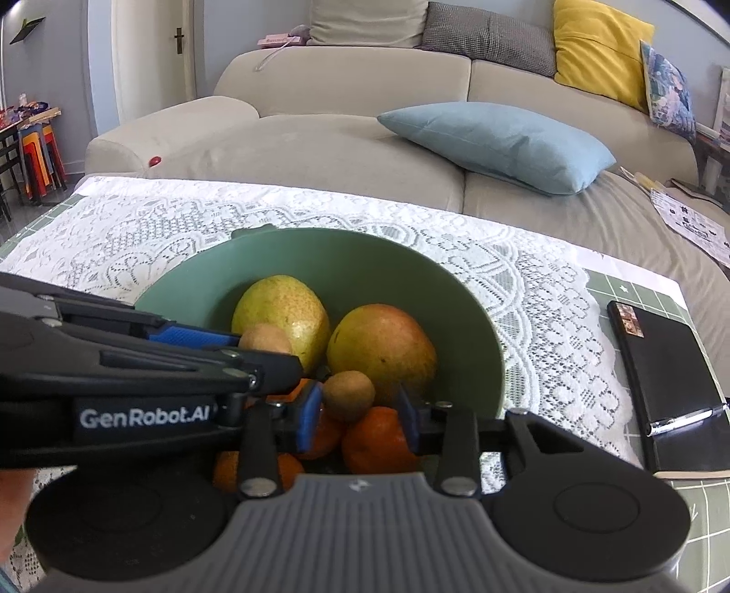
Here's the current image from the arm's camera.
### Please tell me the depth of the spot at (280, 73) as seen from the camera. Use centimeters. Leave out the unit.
102.7

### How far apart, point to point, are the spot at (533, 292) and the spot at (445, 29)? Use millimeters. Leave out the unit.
1096

